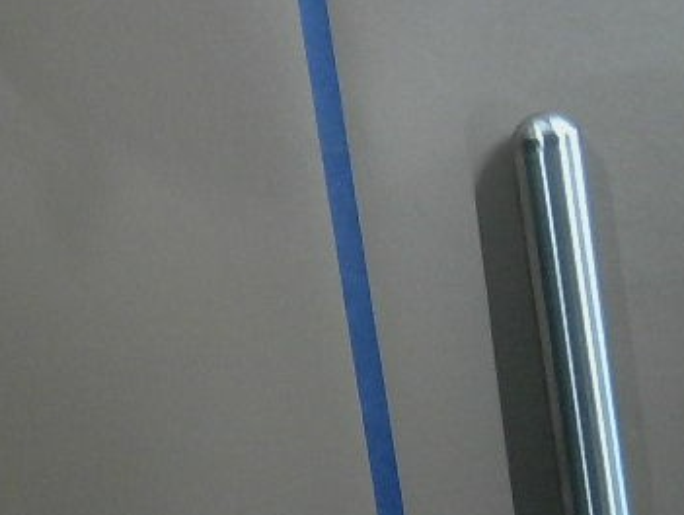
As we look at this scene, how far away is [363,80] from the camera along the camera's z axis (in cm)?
32.1

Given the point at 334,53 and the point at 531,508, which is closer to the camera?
the point at 334,53

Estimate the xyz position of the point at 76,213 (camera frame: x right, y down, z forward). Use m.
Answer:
(-0.095, -0.016, 0.321)

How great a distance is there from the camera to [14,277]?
32.2 cm

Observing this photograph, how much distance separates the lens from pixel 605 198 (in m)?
0.331

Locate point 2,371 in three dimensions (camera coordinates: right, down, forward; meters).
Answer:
(-0.123, 0.041, 0.326)

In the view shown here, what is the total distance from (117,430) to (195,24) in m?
0.149

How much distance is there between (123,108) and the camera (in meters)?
0.318

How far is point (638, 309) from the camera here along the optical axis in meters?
0.336

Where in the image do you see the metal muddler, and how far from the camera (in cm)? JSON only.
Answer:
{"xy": [577, 391], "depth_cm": 32.0}

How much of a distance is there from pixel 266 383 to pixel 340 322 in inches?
1.38

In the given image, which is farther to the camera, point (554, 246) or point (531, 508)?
point (531, 508)

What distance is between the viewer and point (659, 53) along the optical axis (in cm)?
32.6

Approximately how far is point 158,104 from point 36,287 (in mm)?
79

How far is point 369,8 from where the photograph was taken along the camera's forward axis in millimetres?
318

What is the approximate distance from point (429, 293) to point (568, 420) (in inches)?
2.57

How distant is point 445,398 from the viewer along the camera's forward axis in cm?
33.6
